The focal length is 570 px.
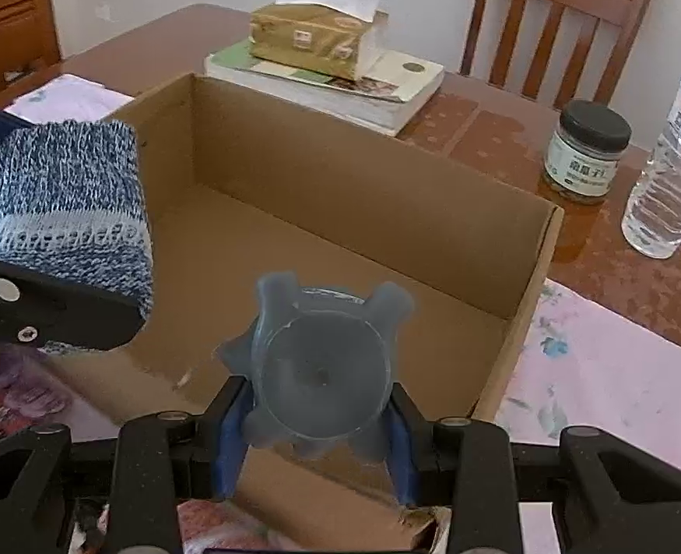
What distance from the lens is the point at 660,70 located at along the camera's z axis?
109.2 cm

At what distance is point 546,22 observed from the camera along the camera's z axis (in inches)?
44.29

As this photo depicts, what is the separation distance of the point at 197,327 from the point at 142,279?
0.717ft

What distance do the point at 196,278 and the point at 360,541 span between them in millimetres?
237

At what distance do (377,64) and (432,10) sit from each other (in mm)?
802

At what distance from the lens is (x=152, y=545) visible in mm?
60

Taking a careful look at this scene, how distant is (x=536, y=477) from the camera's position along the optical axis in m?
0.089

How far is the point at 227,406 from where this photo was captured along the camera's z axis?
0.111 meters

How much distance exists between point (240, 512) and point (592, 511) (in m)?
0.238

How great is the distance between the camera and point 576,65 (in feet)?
3.695

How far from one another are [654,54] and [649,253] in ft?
2.850

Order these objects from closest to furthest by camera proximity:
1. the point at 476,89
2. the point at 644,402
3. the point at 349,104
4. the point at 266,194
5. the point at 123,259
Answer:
the point at 123,259 → the point at 644,402 → the point at 266,194 → the point at 349,104 → the point at 476,89

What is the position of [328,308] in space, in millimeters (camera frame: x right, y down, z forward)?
(-3, 7, 128)

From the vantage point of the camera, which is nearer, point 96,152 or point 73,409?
point 96,152

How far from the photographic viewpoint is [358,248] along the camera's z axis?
0.427 metres

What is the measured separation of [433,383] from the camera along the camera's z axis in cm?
35.8

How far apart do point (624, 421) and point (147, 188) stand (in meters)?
0.378

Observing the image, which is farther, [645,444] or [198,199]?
[198,199]

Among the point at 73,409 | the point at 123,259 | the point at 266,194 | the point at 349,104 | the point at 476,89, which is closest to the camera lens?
the point at 123,259

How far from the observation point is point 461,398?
13.82 inches

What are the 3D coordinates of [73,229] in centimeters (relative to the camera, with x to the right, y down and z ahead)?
(-7.6, -1.3, 15.3)

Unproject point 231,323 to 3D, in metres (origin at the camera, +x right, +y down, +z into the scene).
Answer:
(-0.071, 0.031, 0.377)

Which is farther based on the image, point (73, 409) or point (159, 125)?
point (159, 125)
